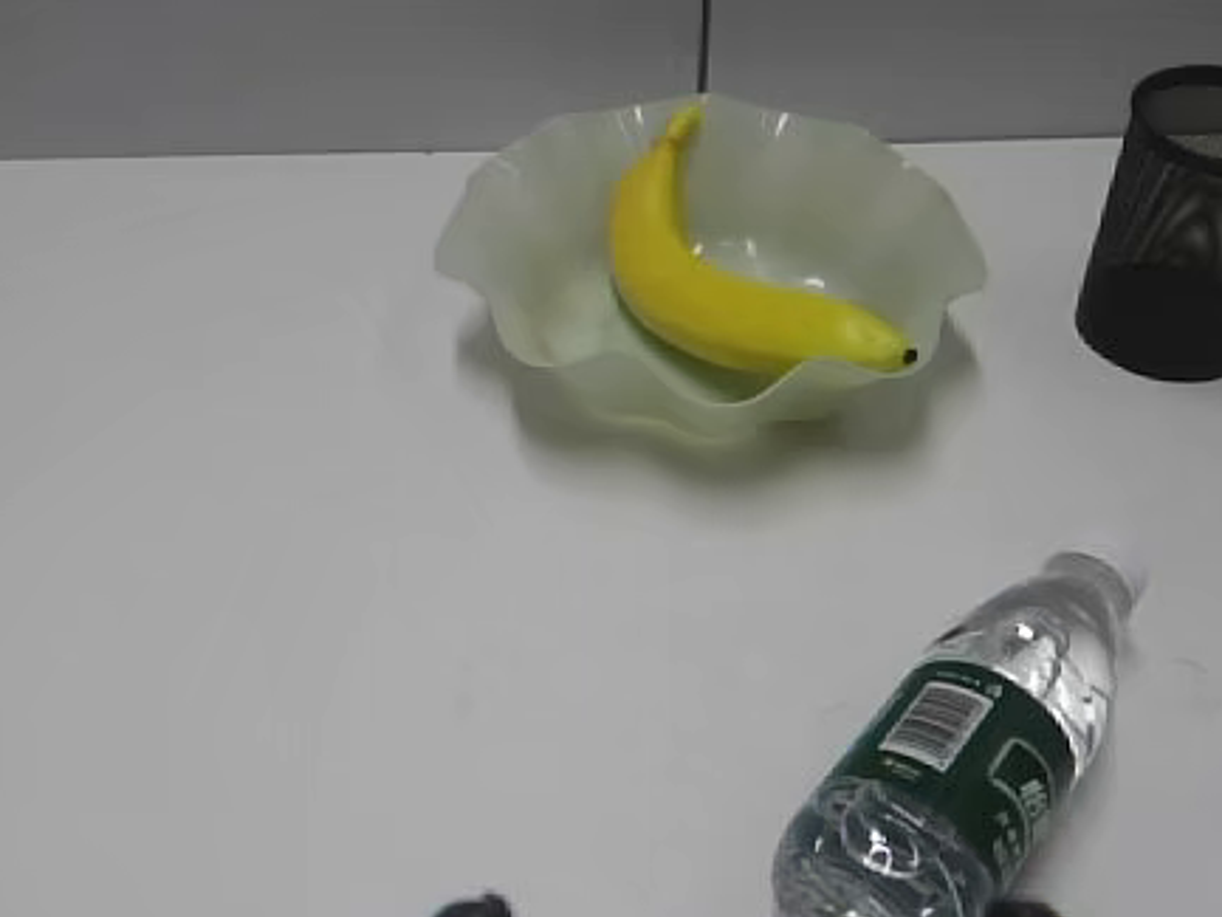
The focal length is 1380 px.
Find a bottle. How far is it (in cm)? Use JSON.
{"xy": [915, 833], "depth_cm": 35.9}
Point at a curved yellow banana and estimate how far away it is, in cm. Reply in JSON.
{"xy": [732, 323], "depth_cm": 53.3}
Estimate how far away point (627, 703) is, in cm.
44.9
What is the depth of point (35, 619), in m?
0.461
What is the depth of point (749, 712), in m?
0.450
